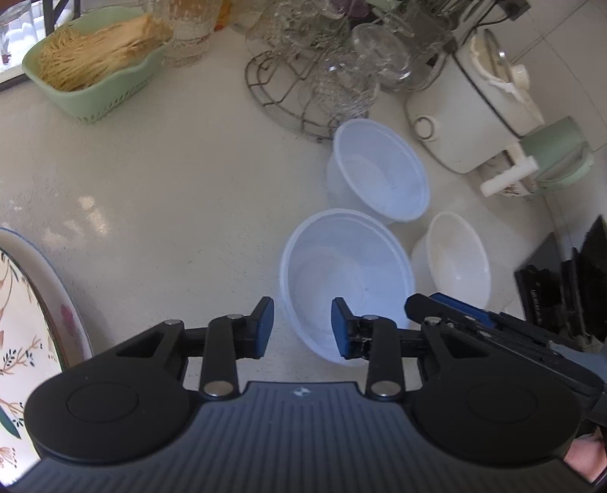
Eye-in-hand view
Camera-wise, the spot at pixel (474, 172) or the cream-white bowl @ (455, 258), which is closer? the cream-white bowl @ (455, 258)
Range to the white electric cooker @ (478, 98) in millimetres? ~288 mm
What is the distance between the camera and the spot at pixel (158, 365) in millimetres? ~63 mm
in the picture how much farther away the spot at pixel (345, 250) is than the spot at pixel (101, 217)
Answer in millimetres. ~71 mm
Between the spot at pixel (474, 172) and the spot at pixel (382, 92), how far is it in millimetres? ~227 mm
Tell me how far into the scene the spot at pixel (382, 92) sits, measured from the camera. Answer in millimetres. ~409 mm
